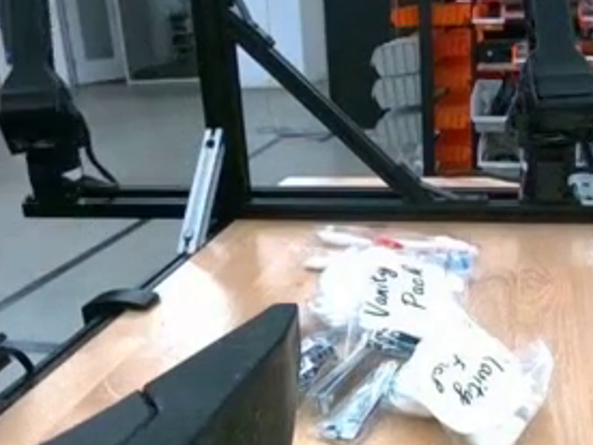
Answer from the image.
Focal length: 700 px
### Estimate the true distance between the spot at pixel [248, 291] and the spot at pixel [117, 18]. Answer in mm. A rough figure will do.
Roughly 4279 millimetres

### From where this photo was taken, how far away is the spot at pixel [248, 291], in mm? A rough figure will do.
Roughly 612 millimetres

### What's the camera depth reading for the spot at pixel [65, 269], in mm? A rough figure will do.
Roughly 2951 millimetres

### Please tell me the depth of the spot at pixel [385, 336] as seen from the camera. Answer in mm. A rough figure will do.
Roughly 462 millimetres

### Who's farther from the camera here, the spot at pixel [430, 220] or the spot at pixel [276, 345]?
The spot at pixel [430, 220]

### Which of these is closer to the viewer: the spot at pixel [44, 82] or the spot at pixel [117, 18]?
The spot at pixel [44, 82]

